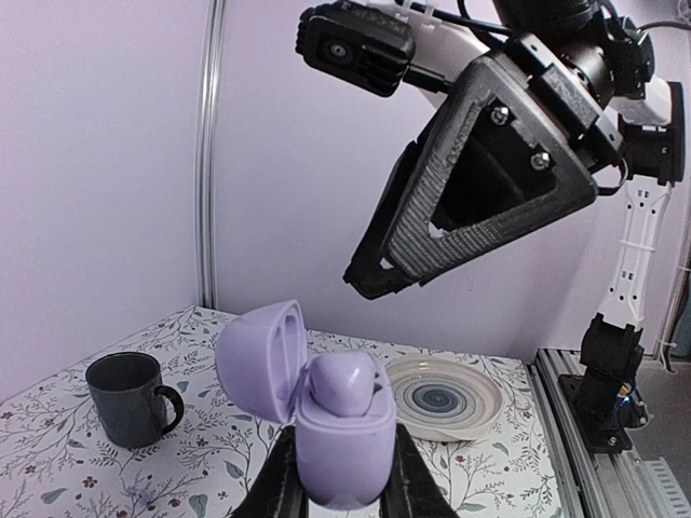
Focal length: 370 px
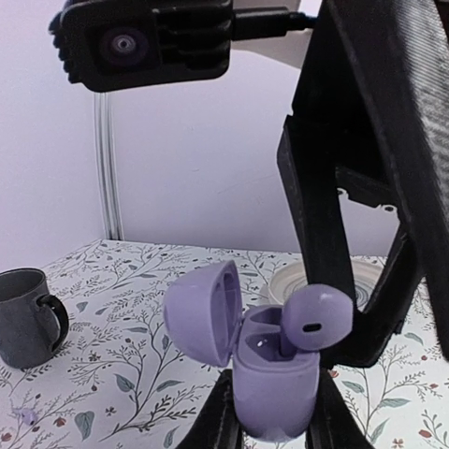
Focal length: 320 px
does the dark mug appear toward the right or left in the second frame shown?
left
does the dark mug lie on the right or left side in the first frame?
left
